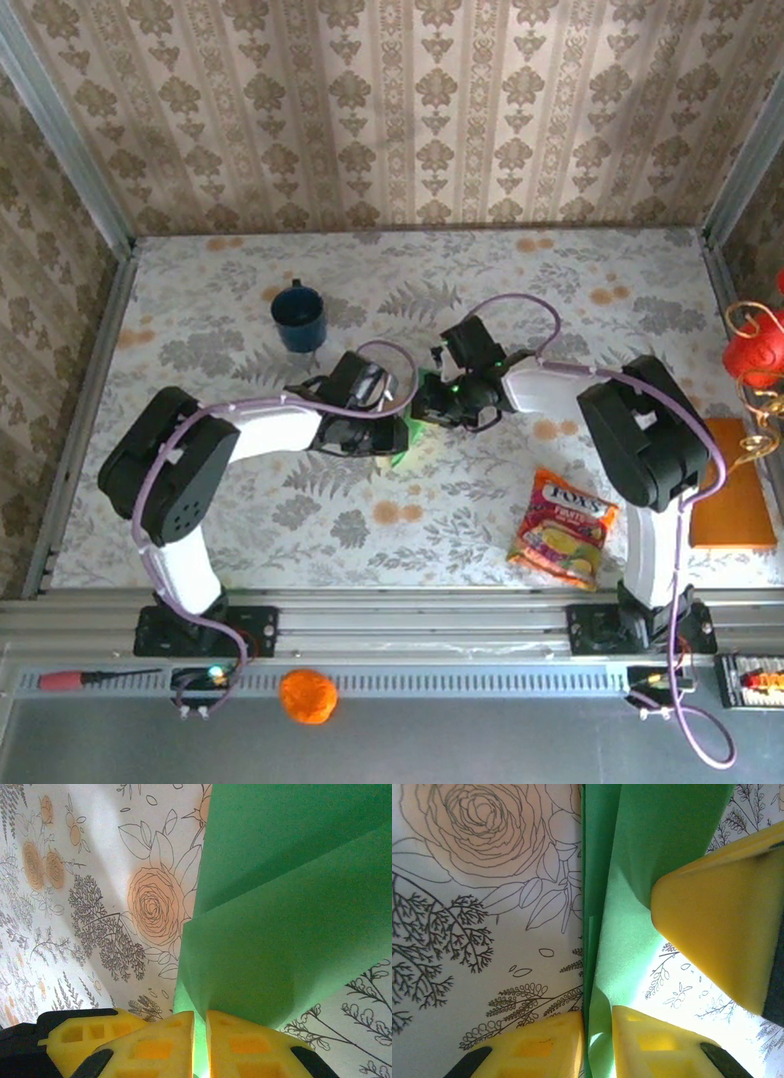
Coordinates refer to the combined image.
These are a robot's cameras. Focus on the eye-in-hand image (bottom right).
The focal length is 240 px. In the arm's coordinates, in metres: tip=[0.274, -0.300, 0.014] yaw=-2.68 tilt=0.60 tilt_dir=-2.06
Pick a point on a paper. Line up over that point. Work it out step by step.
Paper: at (637, 858)
Spot straight below the gripper: (594, 1018)
Gap right in the image ≈ 0.012 m
Gap up in the image ≈ 0.060 m
Image right, in the arm's axes = (cos(yaw), sin(yaw)) = (cos(-2.68), sin(-2.68)) = (-0.895, -0.445)
Image up, in the arm's axes = (-sin(yaw), cos(yaw)) = (0.445, -0.895)
Move = gap right × image right + gap up × image up = 0.012 × (-0.895, -0.445) + 0.060 × (0.445, -0.895) = (0.016, -0.059) m
Goal = tip + move = (0.274, -0.300) + (0.016, -0.059) = (0.290, -0.359) m
Length of the move = √(0.016² + (-0.059)²) = 0.061 m
Already lined up (within 0.02 m)? 0.061 ≥ 0.02, so no
